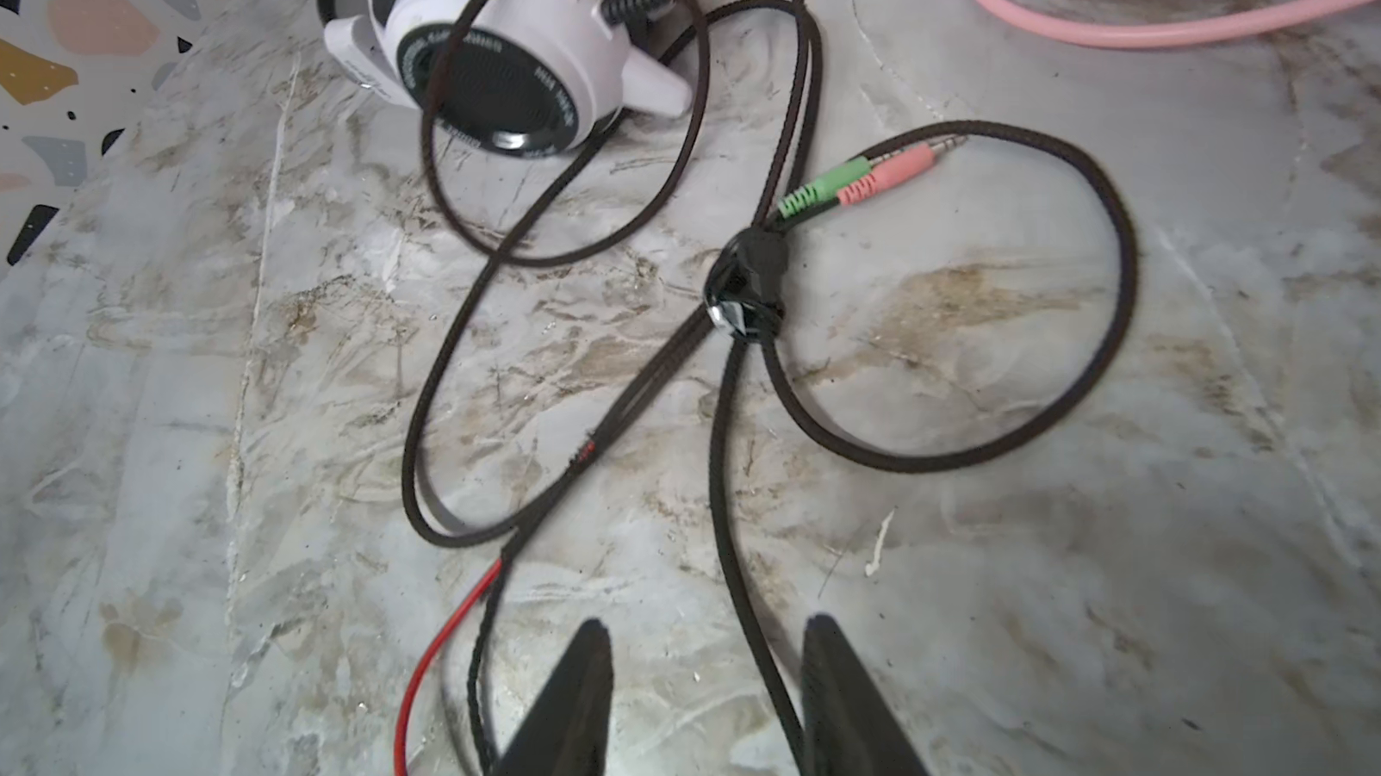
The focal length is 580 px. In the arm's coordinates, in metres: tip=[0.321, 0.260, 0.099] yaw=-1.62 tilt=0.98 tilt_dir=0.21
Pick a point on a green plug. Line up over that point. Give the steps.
Green plug: at (823, 185)
Where the gripper would land: (803, 637)
Error right in the picture ≈ 0.020 m
Error up in the picture ≈ 0.134 m
Picture right, in the arm's axes = (cos(yaw), sin(yaw)) = (cos(-1.62), sin(-1.62)) = (-0.049, -0.999)
Picture up, in the arm's axes = (-sin(yaw), cos(yaw)) = (0.999, -0.049)
Move = error right * picture right + error up * picture up = 0.020 * (-0.049, -0.999) + 0.134 * (0.999, -0.049) = (0.133, -0.027) m
Target = tip + move = (0.321, 0.260) + (0.133, -0.027) = (0.454, 0.233) m
Length of the move = sqrt(0.133^2 + (-0.027)^2) = 0.136 m
Lined up already (within 0.02 m)? 0.136 >= 0.02, so no
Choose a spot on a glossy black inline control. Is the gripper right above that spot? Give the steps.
Glossy black inline control: at (744, 288)
Where the gripper would land: (803, 637)
Error right in the picture ≈ -0.008 m
Error up in the picture ≈ 0.099 m
Picture right, in the arm's axes = (cos(yaw), sin(yaw)) = (cos(-1.62), sin(-1.62)) = (-0.049, -0.999)
Picture up, in the arm's axes = (-sin(yaw), cos(yaw)) = (0.999, -0.049)
Move = error right * picture right + error up * picture up = -0.008 * (-0.049, -0.999) + 0.099 * (0.999, -0.049) = (0.099, 0.003) m
Target = tip + move = (0.321, 0.260) + (0.099, 0.003) = (0.420, 0.263) m
Length of the move = sqrt(0.099^2 + 0.003^2) = 0.099 m
Lined up (within 0.02 m)? 0.099 >= 0.02, so no
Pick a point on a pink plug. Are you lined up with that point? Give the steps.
Pink plug: at (886, 172)
Where the gripper would land: (803, 637)
Error right in the picture ≈ 0.042 m
Error up in the picture ≈ 0.135 m
Picture right, in the arm's axes = (cos(yaw), sin(yaw)) = (cos(-1.62), sin(-1.62)) = (-0.049, -0.999)
Picture up, in the arm's axes = (-sin(yaw), cos(yaw)) = (0.999, -0.049)
Move = error right * picture right + error up * picture up = 0.042 * (-0.049, -0.999) + 0.135 * (0.999, -0.049) = (0.133, -0.049) m
Target = tip + move = (0.321, 0.260) + (0.133, -0.049) = (0.454, 0.211) m
Length of the move = sqrt(0.133^2 + (-0.049)^2) = 0.142 m
Lined up (within 0.02 m)? 0.142 >= 0.02, so no
